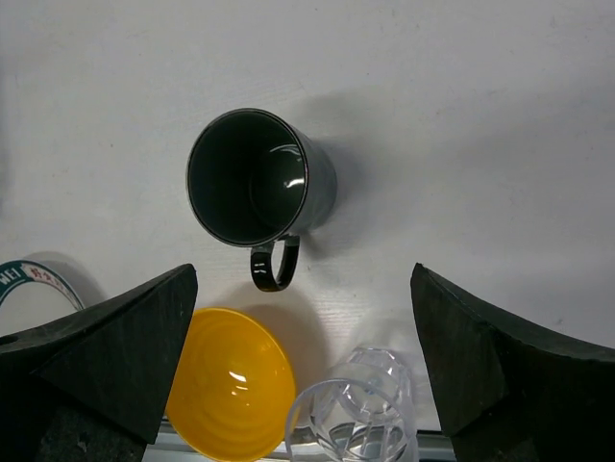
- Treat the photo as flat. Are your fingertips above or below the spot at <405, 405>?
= above
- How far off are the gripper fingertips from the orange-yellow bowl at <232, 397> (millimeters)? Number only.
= 238
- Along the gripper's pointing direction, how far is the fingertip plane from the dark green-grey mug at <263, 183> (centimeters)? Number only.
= 16.3
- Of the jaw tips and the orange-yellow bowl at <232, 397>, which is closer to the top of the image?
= the jaw tips
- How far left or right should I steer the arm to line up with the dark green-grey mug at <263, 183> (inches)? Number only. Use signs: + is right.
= -1.6
